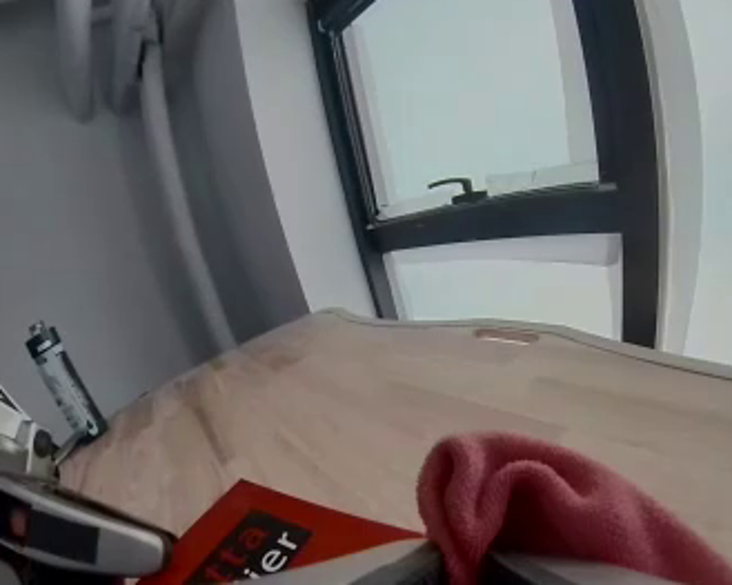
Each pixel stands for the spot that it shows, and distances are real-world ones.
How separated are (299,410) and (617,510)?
16.19 inches

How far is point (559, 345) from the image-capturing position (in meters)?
0.37

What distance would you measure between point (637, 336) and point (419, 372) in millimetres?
497

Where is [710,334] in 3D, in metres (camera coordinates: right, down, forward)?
(0.709, 0.049, 0.466)

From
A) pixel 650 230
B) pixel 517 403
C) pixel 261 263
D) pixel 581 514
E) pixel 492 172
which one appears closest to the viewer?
pixel 581 514

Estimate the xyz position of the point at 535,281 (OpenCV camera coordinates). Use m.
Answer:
(0.432, -0.043, 0.807)

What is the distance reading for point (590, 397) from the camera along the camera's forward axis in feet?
0.84

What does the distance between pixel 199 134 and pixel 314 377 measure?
61.36 inches

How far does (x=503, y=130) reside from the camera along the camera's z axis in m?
0.79

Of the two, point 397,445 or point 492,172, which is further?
point 492,172

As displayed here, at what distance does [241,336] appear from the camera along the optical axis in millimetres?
1660

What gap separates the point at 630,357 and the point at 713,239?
1.427ft

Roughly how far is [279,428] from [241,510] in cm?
22.8

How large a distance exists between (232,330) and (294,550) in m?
1.60

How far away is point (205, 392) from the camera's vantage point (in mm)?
627

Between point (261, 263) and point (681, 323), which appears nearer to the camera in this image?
point (681, 323)

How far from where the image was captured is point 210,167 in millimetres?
1590

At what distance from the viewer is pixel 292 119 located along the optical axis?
111.5cm

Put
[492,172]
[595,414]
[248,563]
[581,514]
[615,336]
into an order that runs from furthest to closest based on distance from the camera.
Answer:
[492,172] → [615,336] → [595,414] → [248,563] → [581,514]

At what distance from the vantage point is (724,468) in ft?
0.40

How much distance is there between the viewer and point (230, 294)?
1631 mm

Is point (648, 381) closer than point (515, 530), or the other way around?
point (515, 530)

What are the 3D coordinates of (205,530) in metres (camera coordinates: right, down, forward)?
(-0.102, 0.129, 0.166)
